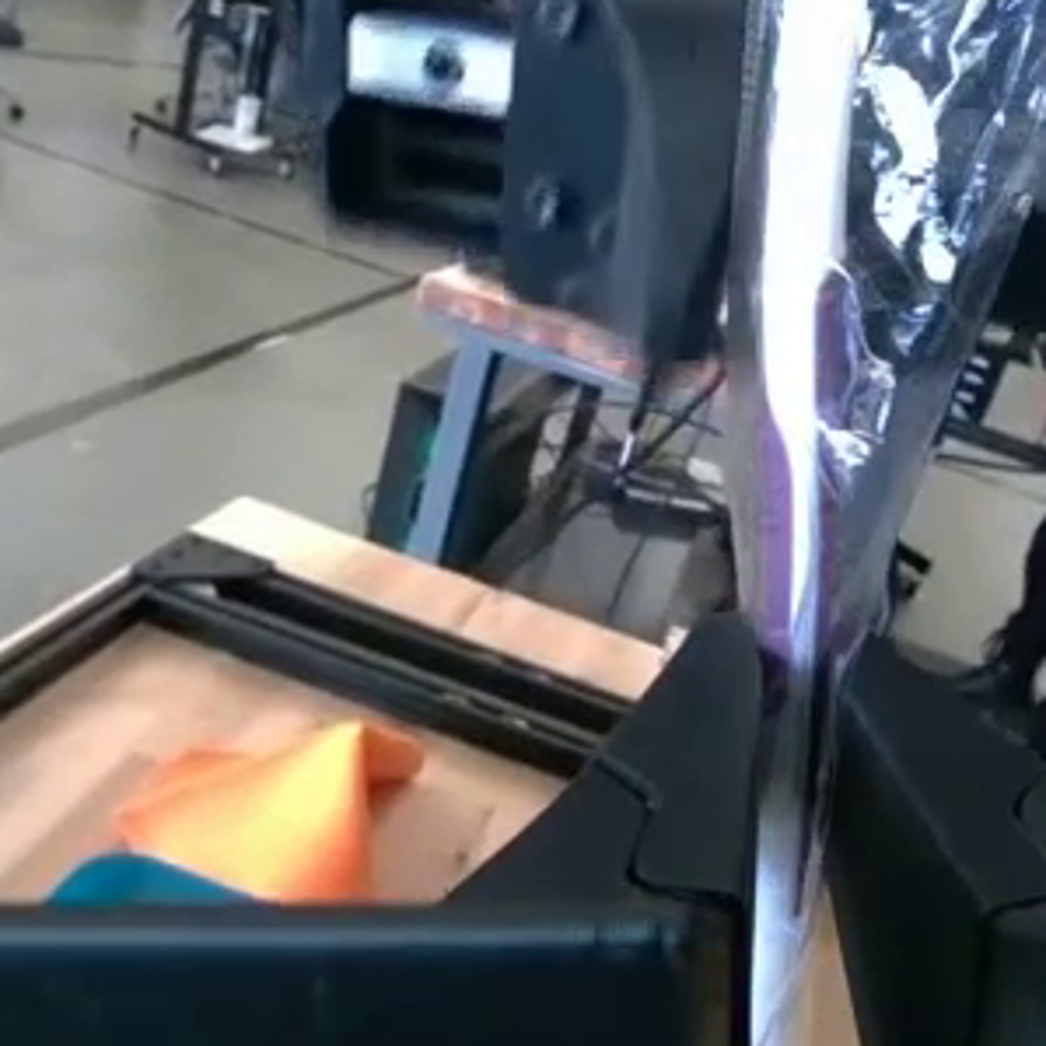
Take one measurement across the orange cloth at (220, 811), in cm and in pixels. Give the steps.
Real size ≈ 10.5 cm
Endpoints: (124, 811), (369, 811)
Size in pixels = 369 − 124 = 245 px
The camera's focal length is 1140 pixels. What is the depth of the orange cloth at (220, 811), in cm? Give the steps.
Depth = focal length × real size ÷ size in pixels = 1140 × 10.5 ÷ 245 = 48.9 cm
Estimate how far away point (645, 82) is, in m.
0.135
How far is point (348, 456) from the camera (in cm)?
305.7
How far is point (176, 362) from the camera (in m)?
3.302
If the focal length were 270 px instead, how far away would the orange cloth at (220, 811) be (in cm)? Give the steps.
Depth = focal length × real size ÷ size in pixels = 270 × 10.5 ÷ 245 = 11.6 cm
